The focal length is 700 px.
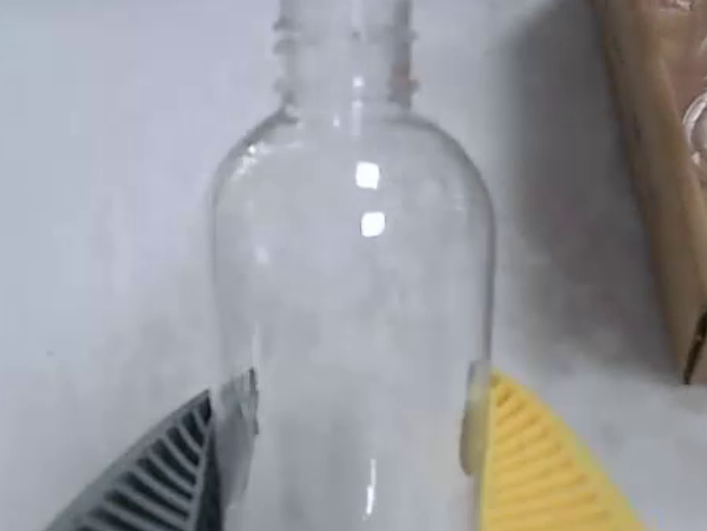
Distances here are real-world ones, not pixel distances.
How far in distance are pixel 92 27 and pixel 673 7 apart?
0.778 ft

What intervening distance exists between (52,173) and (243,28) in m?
0.10

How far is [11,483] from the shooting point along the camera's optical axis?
222mm

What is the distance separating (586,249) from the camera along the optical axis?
0.19m

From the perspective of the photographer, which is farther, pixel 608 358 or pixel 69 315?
pixel 69 315

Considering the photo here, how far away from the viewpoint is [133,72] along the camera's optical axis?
290 millimetres

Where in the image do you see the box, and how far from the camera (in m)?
[701, 324], 0.142 m

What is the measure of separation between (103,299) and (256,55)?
10.9 centimetres

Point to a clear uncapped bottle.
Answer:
(351,291)

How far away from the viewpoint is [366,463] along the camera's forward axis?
0.12 meters

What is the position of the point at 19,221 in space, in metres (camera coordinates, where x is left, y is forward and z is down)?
(0.131, 0.274, -0.017)

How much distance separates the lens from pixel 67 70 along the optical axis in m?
0.30

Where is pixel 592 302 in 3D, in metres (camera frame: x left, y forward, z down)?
(-0.063, 0.187, 0.010)

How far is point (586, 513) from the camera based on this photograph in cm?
11.4

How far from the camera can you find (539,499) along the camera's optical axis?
0.384 feet

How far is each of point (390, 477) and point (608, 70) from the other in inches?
5.91

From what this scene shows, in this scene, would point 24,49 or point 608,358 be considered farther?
point 24,49

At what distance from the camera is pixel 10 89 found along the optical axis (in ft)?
1.03
